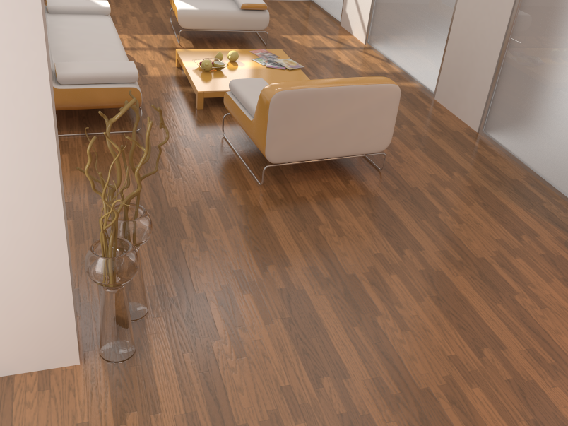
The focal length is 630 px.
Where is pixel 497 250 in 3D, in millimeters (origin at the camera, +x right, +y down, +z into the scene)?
(1237, 217, 3614)

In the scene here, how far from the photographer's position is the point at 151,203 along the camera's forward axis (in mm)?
3691

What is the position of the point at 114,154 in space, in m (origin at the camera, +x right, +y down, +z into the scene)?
(-0.61, -0.21, 2.25)

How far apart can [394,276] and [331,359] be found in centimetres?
74

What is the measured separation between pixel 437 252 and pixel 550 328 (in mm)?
729

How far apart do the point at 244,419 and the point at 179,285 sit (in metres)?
0.87

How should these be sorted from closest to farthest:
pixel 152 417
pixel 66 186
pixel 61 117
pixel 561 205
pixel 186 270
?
pixel 152 417
pixel 186 270
pixel 66 186
pixel 561 205
pixel 61 117

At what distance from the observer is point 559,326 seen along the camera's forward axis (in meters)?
3.09

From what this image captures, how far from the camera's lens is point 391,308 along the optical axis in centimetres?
308

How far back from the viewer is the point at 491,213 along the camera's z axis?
3967 mm

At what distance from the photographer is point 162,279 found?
311cm

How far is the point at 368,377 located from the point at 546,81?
2.71 meters

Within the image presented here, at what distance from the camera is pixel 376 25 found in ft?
21.6

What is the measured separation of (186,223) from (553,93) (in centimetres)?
264

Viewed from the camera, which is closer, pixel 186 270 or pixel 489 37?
pixel 186 270

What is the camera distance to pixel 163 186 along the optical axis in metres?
3.87

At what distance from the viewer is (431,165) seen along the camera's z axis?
447 cm

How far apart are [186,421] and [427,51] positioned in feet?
14.2

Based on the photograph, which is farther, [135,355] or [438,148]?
[438,148]

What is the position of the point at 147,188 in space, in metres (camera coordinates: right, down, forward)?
(-0.83, -0.15, 3.83)

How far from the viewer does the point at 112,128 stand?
449 centimetres

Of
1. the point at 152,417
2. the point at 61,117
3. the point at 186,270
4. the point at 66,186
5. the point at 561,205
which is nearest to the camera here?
the point at 152,417
